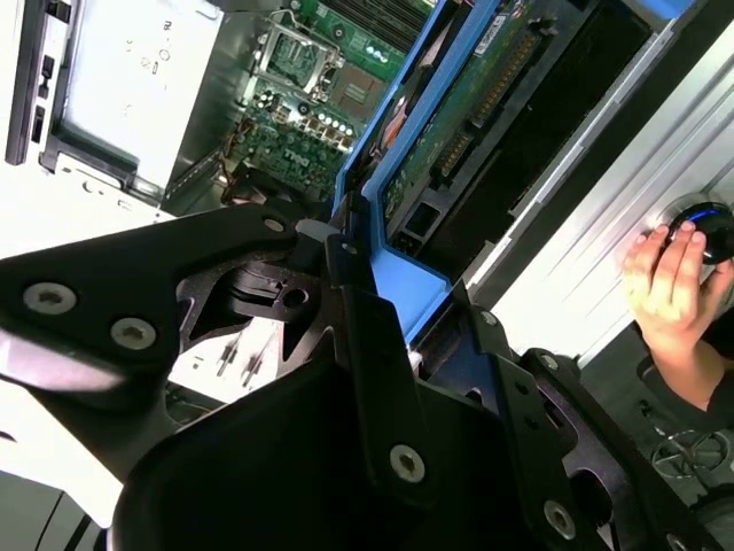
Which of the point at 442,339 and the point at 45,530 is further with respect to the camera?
the point at 45,530

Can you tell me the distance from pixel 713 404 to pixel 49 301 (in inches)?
31.70

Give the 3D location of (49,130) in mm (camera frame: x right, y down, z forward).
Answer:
(-210, -95, 298)

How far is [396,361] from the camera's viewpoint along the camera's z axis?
85 mm

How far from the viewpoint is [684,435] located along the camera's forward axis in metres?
1.654

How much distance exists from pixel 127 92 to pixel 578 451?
323 mm

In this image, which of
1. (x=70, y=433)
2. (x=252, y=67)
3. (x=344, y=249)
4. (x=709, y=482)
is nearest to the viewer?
(x=70, y=433)

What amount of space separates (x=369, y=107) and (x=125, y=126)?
214 millimetres

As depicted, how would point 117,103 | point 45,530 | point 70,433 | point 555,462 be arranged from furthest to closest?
point 45,530, point 117,103, point 555,462, point 70,433

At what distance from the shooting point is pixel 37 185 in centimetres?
32.0

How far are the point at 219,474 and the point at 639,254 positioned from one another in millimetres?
544

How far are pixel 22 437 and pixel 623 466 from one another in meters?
0.111

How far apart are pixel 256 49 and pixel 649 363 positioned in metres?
0.737

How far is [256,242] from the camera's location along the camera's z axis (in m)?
0.100

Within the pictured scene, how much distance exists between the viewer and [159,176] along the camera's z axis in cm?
32.4

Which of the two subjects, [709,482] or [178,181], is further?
[709,482]

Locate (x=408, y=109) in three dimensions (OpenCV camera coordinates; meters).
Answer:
(0.018, -0.067, 0.185)

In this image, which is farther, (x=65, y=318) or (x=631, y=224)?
(x=631, y=224)

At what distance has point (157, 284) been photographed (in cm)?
7.8

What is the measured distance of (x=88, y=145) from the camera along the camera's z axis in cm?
31.3

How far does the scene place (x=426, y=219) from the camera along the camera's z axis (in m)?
0.134

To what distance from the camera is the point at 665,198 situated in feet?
1.587

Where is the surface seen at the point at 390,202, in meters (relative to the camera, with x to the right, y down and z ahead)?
(0.008, -0.024, 0.153)
